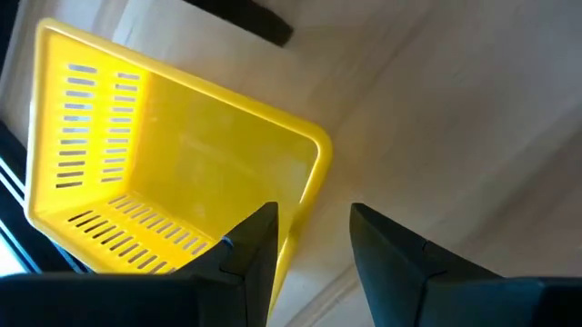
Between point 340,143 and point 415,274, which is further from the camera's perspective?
point 340,143

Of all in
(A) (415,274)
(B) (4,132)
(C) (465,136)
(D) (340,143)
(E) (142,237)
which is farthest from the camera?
(B) (4,132)

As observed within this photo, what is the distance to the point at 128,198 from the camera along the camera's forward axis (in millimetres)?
199

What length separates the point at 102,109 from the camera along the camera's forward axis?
168 millimetres

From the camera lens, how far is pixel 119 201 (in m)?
0.193

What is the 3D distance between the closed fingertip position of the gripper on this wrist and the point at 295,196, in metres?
0.052

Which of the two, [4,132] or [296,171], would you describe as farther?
[4,132]

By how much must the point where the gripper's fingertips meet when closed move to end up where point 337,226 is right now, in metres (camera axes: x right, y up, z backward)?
(0.014, -0.013, -0.048)

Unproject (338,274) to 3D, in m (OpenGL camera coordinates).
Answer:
(0.025, -0.060, -0.162)

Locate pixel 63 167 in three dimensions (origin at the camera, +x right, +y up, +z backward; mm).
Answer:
(-127, -1, -161)

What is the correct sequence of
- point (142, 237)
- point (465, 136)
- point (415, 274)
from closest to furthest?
1. point (415, 274)
2. point (465, 136)
3. point (142, 237)

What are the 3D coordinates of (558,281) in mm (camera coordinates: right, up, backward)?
(33, -14, -36)

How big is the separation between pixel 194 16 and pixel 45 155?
0.110m

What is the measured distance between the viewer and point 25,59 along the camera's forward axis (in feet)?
0.750

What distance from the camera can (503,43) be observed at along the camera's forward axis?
0.117 metres

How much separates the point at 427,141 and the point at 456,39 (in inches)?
1.73

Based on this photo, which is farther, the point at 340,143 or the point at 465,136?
the point at 340,143

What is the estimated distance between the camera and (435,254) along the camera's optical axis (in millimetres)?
67

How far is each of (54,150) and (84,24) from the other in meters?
0.101

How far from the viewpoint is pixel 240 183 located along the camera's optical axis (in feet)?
0.565

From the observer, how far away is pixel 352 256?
0.515 feet

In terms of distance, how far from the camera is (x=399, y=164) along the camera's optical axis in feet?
0.460

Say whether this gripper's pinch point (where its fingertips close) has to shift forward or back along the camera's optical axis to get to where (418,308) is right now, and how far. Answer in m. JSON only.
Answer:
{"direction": "back", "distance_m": 0.048}

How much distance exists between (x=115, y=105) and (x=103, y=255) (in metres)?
0.086

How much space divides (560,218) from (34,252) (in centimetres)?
35.0

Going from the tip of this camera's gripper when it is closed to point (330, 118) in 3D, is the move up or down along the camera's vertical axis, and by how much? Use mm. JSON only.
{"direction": "up", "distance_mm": 43}

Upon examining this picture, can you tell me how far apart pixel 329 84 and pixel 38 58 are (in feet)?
0.463
